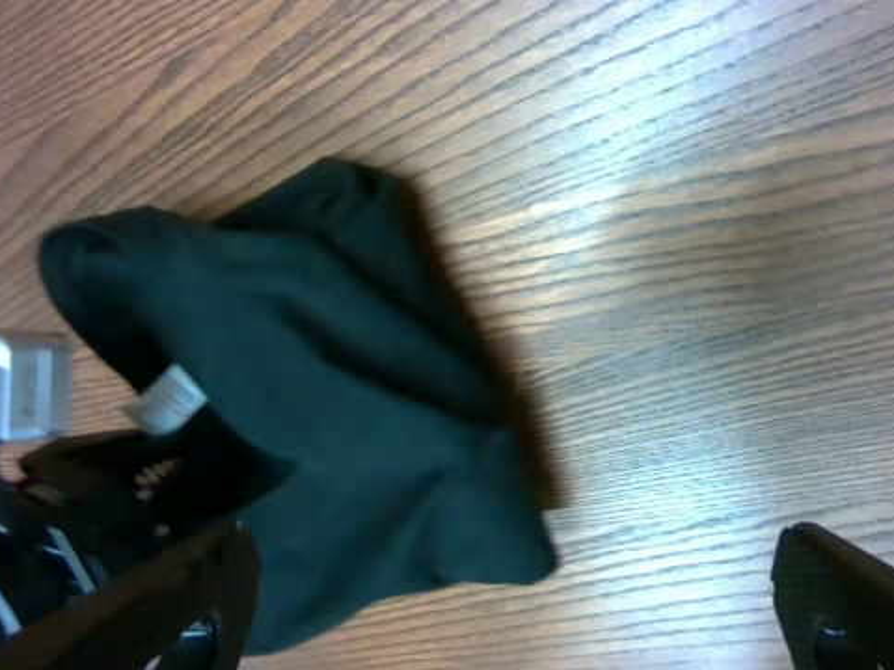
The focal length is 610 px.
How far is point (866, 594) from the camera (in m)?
0.071
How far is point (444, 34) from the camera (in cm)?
25.0
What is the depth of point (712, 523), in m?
0.287
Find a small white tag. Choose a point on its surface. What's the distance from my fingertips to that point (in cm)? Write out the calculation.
Where the fingertips would meet: at (512, 554), depth ~ 9.5 cm
Small white tag: at (166, 406), depth ~ 27.7 cm
Forward = object depth - fingertip depth = 27.7 - 9.5 = 18.2 cm
Right of the fingertips ~ -16.0 cm
Down from the fingertips ~ -0.1 cm
Straight-line distance = sqrt(forward**2 + right**2 + down**2) = sqrt(18.2**2 + (-16.0)**2 + (-0.1)**2) = 24.2 cm
